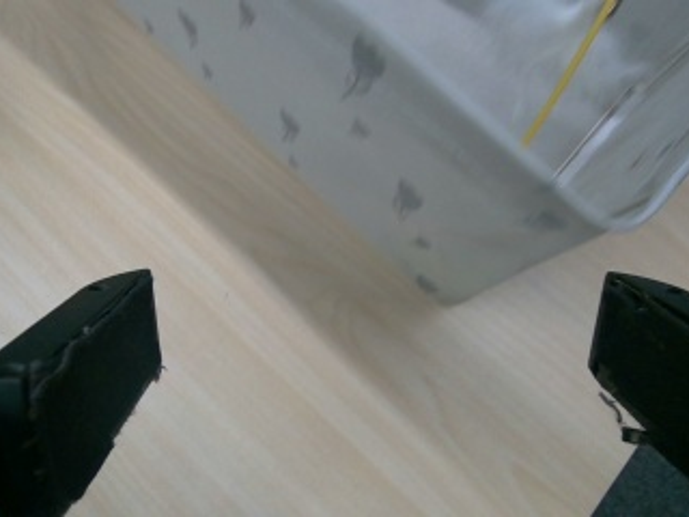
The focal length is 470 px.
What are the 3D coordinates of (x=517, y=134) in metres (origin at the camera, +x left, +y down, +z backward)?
(-0.143, -0.103, -0.392)

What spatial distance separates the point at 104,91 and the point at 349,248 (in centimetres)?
24.6

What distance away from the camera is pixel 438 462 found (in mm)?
325

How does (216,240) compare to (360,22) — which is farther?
(216,240)

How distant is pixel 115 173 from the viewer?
1.202 feet

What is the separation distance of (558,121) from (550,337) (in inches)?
7.14

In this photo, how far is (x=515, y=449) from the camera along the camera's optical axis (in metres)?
0.330

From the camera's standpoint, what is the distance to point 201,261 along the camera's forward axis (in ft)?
1.155

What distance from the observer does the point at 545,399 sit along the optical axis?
13.38 inches

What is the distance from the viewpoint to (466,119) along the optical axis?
0.175 m

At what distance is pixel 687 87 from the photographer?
0.269 meters

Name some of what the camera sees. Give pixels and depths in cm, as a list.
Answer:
- yellow stick [571,72]: 40.9 cm

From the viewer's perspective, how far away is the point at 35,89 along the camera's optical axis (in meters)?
0.382

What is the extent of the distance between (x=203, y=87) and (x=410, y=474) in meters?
0.333

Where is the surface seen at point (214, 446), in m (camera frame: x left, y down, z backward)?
(0.090, 0.130, -0.320)

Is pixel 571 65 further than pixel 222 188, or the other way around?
pixel 571 65

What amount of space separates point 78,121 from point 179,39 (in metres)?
0.117

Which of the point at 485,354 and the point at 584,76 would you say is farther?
the point at 584,76
